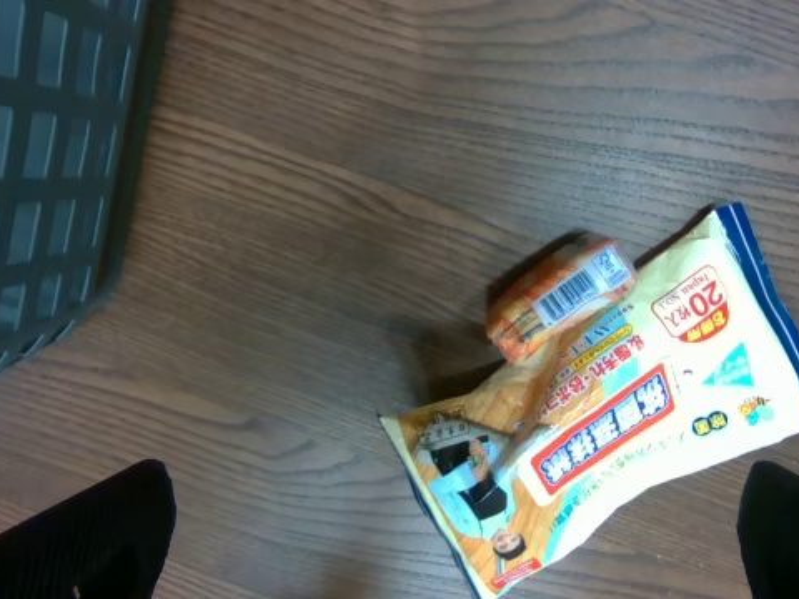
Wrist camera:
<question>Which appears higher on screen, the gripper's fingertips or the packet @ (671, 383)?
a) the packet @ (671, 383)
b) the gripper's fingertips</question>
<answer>a) the packet @ (671, 383)</answer>
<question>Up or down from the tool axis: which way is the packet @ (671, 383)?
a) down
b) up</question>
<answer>a) down</answer>
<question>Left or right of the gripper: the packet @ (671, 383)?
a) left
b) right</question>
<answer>b) right</answer>
